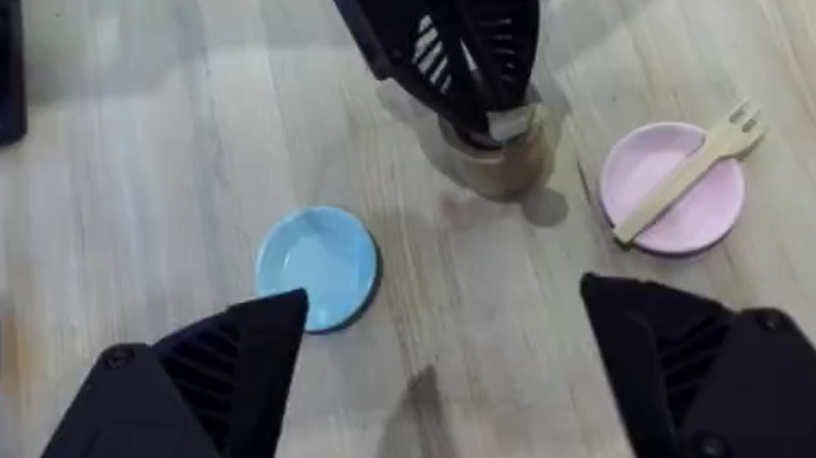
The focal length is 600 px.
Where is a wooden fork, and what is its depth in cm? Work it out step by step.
Pixel: (736, 134)
Edge pixels: (615, 235), (757, 118)
Span in the image = sqrt((757 - 615)**2 + (235 - 118)**2) = 184 px
Real span ~ 10.6 cm
Distance = focal length * real span / span in the image = 600 * 10.6 / 184 = 34.6 cm
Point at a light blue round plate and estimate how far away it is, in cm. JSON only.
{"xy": [319, 254], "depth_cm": 38.1}
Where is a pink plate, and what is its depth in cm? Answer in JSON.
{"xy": [650, 152], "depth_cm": 35.9}
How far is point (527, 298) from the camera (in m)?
0.355
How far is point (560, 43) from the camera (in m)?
0.394
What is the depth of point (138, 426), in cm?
11.8
